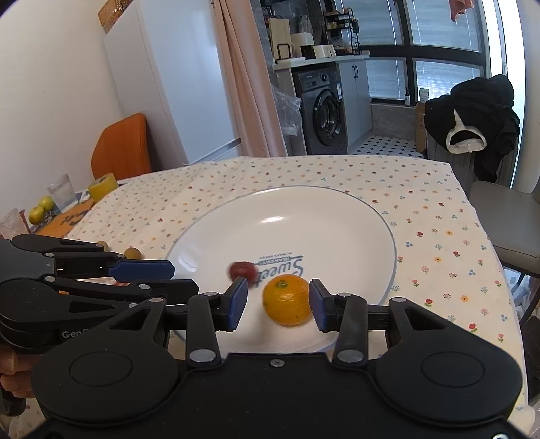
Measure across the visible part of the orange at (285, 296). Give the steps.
Actual size: about 3.9 cm
Edges: (283, 273), (288, 326)
Size in the image = sqrt((288 - 283)^2 + (326 - 273)^2) = 53 px
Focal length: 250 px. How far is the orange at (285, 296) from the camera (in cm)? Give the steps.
Distance from the camera = focal length * actual size / size in the image = 250 * 3.9 / 53 = 18.4 cm
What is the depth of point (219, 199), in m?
0.379
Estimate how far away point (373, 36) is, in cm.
192.3
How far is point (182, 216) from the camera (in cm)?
36.2
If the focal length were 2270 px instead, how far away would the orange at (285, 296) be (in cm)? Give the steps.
Distance from the camera = focal length * actual size / size in the image = 2270 * 3.9 / 53 = 167.0 cm
